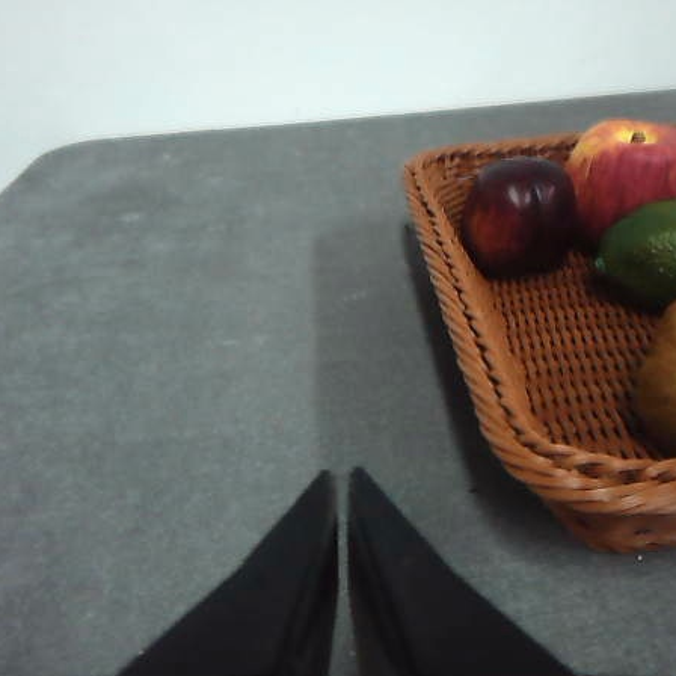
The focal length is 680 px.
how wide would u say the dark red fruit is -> approximately 2.3 inches
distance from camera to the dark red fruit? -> approximately 14.0 inches
